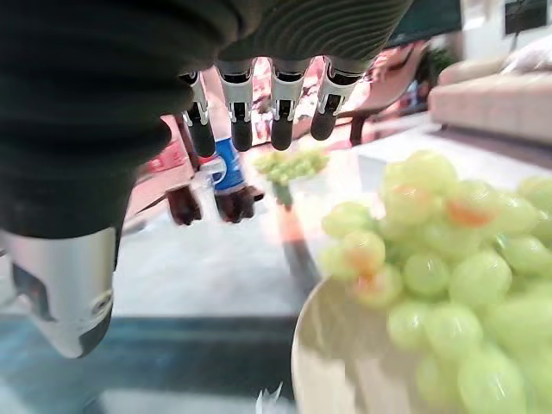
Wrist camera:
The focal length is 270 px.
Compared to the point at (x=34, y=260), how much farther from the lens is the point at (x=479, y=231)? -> 2.0 in
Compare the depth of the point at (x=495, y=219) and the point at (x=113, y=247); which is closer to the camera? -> the point at (x=113, y=247)
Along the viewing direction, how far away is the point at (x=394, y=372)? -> 5.5 in
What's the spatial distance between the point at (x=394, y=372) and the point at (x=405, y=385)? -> 0.3 in
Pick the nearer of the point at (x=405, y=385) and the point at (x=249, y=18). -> the point at (x=249, y=18)
